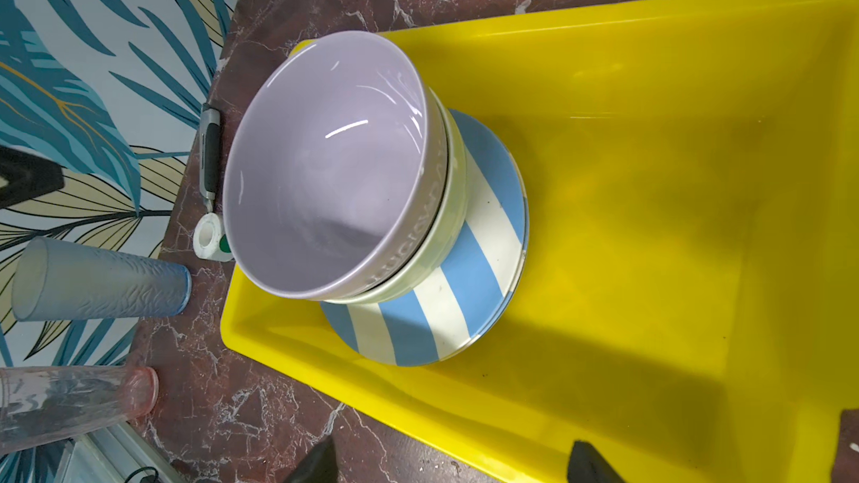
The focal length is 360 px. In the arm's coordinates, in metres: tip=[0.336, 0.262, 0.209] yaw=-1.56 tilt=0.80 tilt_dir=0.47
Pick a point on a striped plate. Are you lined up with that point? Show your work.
Striped plate: at (445, 302)
Where the gripper would land if it went straight down: (552, 385)
Gap right in the picture ≈ -0.069 m
Gap up in the picture ≈ 0.057 m
Picture right, in the arm's axes = (cos(yaw), sin(yaw)) = (cos(-1.56), sin(-1.56)) = (0.011, -1.000)
Picture up, in the arm's axes = (-sin(yaw), cos(yaw)) = (1.000, 0.011)
Move = gap right × picture right + gap up × picture up = -0.069 × (0.011, -1.000) + 0.057 × (1.000, 0.011) = (0.056, 0.070) m
Goal = tip + move = (0.336, 0.262) + (0.056, 0.070) = (0.392, 0.332) m
Length of the move = √(0.056² + 0.070²) = 0.090 m
Lined up (within 0.02 m)? 0.090 ≥ 0.02, so no
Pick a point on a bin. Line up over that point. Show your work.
Bin: at (664, 220)
Where the gripper would land if it went straight down: (552, 385)
Gap right in the picture ≈ 0.084 m
Gap up in the picture ≈ 0.105 m
Picture right, in the arm's axes = (cos(yaw), sin(yaw)) = (cos(-1.56), sin(-1.56)) = (0.011, -1.000)
Picture up, in the arm's axes = (-sin(yaw), cos(yaw)) = (1.000, 0.011)
Move = gap right × picture right + gap up × picture up = 0.084 × (0.011, -1.000) + 0.105 × (1.000, 0.011) = (0.106, -0.083) m
Goal = tip + move = (0.336, 0.262) + (0.106, -0.083) = (0.442, 0.179) m
Length of the move = √(0.106² + (-0.083)²) = 0.135 m
Already lined up (within 0.02 m)? 0.135 ≥ 0.02, so no
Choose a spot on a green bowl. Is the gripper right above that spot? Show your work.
Green bowl: at (448, 231)
Where the gripper would land if it went straight down: (552, 385)
Gap right in the picture ≈ -0.044 m
Gap up in the picture ≈ 0.092 m
Picture right, in the arm's axes = (cos(yaw), sin(yaw)) = (cos(-1.56), sin(-1.56)) = (0.011, -1.000)
Picture up, in the arm's axes = (-sin(yaw), cos(yaw)) = (1.000, 0.011)
Move = gap right × picture right + gap up × picture up = -0.044 × (0.011, -1.000) + 0.092 × (1.000, 0.011) = (0.092, 0.045) m
Goal = tip + move = (0.336, 0.262) + (0.092, 0.045) = (0.428, 0.307) m
Length of the move = √(0.092² + 0.045²) = 0.102 m
Lined up (within 0.02 m)? 0.102 ≥ 0.02, so no
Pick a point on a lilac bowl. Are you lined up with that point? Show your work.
Lilac bowl: at (324, 165)
Where the gripper would land if it went straight down: (552, 385)
Gap right in the picture ≈ -0.145 m
Gap up in the picture ≈ 0.154 m
Picture right, in the arm's axes = (cos(yaw), sin(yaw)) = (cos(-1.56), sin(-1.56)) = (0.011, -1.000)
Picture up, in the arm's axes = (-sin(yaw), cos(yaw)) = (1.000, 0.011)
Move = gap right × picture right + gap up × picture up = -0.145 × (0.011, -1.000) + 0.154 × (1.000, 0.011) = (0.152, 0.147) m
Goal = tip + move = (0.336, 0.262) + (0.152, 0.147) = (0.488, 0.409) m
Length of the move = √(0.152² + 0.147²) = 0.211 m
Lined up (within 0.02 m)? 0.211 ≥ 0.02, so no
